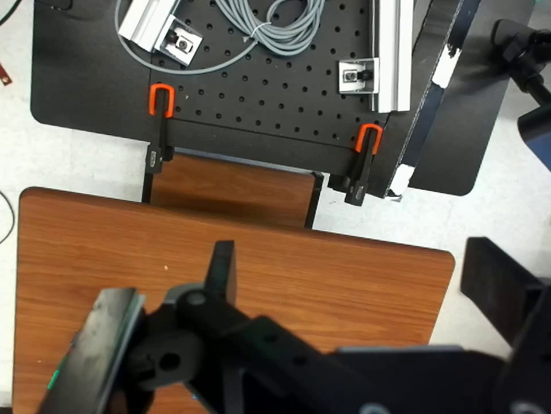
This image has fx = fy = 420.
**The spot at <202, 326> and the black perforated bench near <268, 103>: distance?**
I get 44.6 centimetres.

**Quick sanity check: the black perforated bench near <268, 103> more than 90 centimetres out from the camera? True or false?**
false

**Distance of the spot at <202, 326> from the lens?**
Around 10.6 centimetres.

